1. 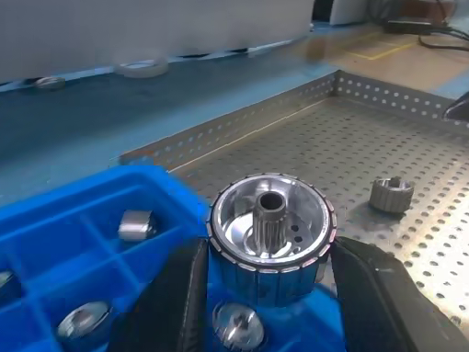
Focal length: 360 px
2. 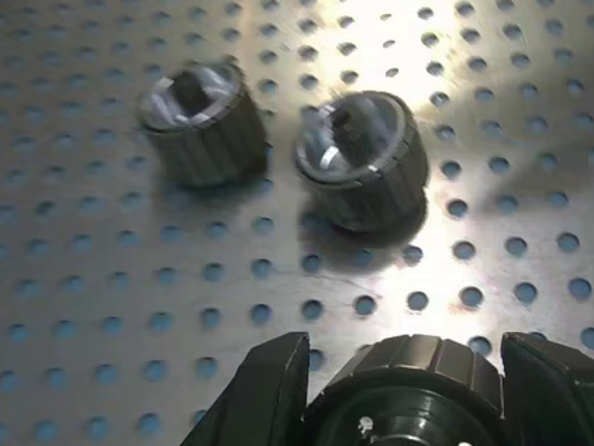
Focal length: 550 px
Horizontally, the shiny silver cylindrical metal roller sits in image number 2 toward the left.
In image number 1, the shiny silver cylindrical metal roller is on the right.
